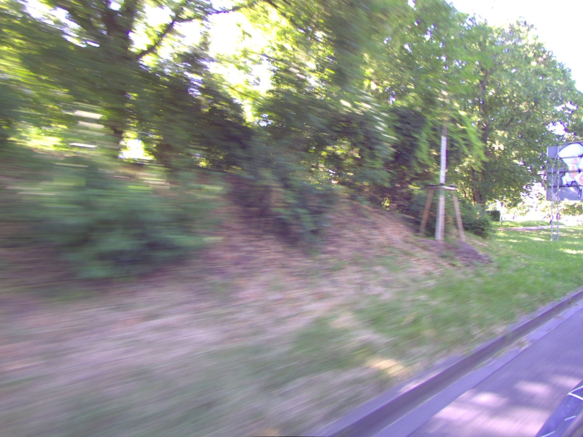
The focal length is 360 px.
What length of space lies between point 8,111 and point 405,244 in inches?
260

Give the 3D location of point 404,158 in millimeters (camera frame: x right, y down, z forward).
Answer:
(2829, -1436, 9045)

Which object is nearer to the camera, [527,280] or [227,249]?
[227,249]

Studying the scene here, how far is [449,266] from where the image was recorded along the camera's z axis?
6604 mm

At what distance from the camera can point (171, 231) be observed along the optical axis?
144 inches

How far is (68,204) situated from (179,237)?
1.18 metres

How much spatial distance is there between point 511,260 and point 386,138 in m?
3.71

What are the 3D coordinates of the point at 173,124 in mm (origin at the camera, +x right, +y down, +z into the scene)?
(-2170, -1667, 6648)

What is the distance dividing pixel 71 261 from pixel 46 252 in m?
0.28

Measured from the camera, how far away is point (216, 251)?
4.79 m

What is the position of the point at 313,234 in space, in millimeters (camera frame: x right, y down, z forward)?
(352, 244, 5824)

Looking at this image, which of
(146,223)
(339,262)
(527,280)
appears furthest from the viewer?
(527,280)

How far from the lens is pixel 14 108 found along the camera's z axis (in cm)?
456

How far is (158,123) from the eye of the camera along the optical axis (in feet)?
19.9

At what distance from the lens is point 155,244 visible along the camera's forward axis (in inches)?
149

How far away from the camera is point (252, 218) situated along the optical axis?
5.70 meters

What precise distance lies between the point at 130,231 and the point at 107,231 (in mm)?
408

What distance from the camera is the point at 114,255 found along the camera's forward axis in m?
3.40

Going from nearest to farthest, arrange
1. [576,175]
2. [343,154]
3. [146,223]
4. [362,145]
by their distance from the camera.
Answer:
[146,223]
[362,145]
[343,154]
[576,175]

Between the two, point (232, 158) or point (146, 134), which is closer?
point (146, 134)

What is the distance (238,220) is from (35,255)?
8.88ft

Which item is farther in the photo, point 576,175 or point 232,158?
point 576,175

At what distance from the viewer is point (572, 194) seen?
1904 centimetres
